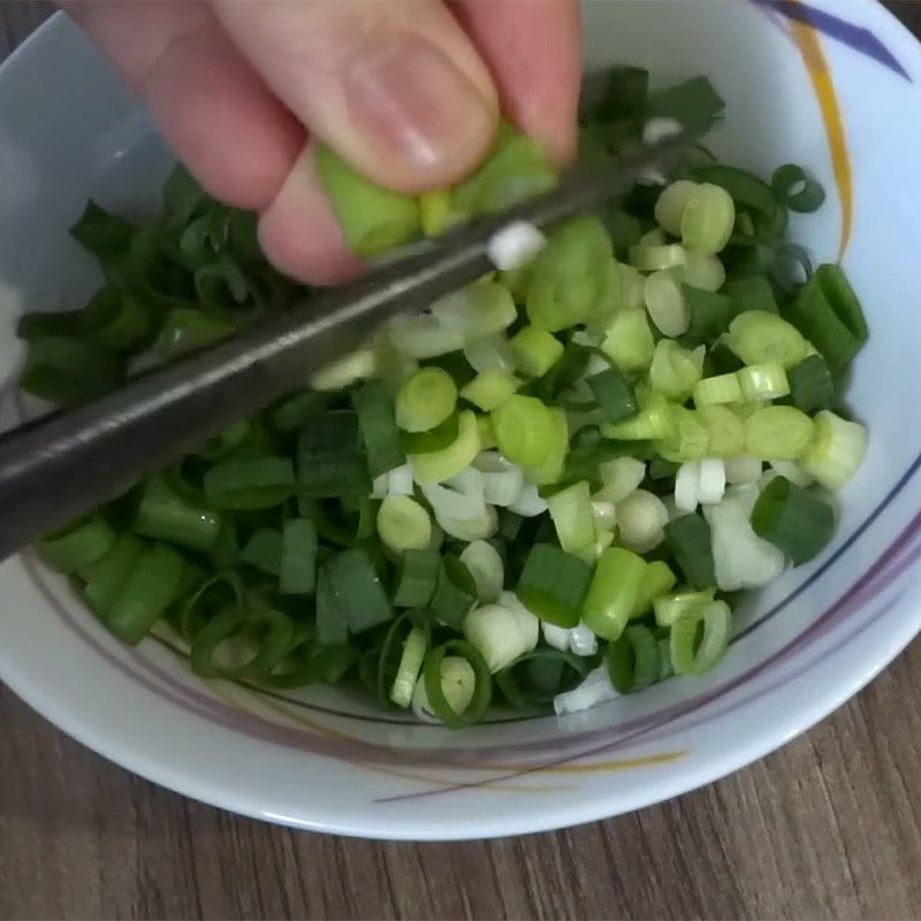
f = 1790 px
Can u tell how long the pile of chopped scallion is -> It comes to about 11.7 cm.
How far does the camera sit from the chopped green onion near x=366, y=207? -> It's roughly 21.7 cm from the lens.
